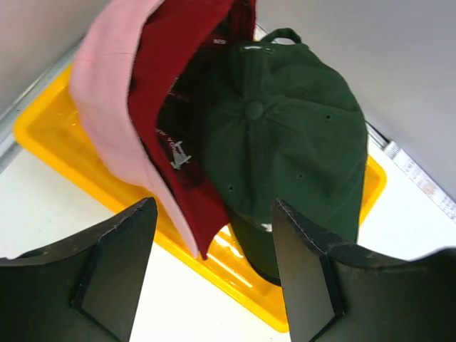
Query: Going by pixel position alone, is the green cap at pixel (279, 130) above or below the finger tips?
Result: above
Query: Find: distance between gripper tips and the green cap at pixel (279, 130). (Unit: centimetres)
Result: around 11.7 centimeters
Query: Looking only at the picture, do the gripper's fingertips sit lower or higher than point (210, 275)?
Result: higher
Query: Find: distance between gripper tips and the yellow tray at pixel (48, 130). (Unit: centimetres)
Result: around 23.5 centimeters
